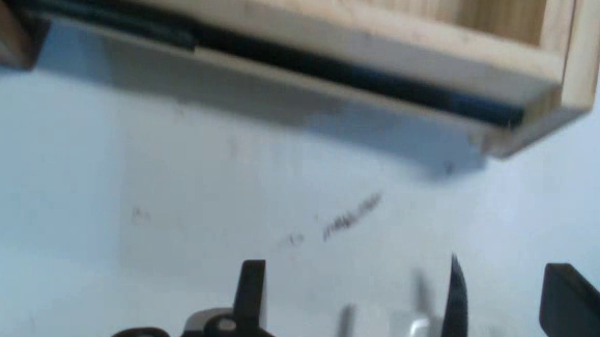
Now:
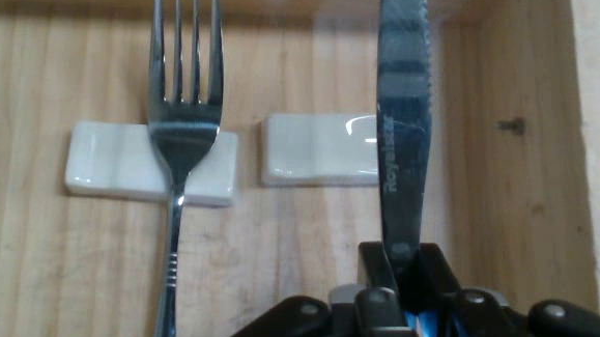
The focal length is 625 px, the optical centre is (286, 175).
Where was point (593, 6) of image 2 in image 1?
out of view
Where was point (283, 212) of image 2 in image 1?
out of view
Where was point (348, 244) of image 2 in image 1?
out of view
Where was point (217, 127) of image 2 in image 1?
out of view
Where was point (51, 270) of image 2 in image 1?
out of view
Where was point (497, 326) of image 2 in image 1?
on the gripper
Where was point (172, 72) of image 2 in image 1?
out of view
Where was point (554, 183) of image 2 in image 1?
out of view
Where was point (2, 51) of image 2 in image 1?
out of view
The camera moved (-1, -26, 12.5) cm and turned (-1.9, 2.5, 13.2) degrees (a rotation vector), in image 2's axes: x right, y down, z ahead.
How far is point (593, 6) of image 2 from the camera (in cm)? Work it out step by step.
Match in image 1: out of view, so can't triangulate
Estimated depth ≈ 23.6 cm
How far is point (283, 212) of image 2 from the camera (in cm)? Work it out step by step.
Match in image 1: out of view, so can't triangulate
Estimated depth ≈ 30.2 cm
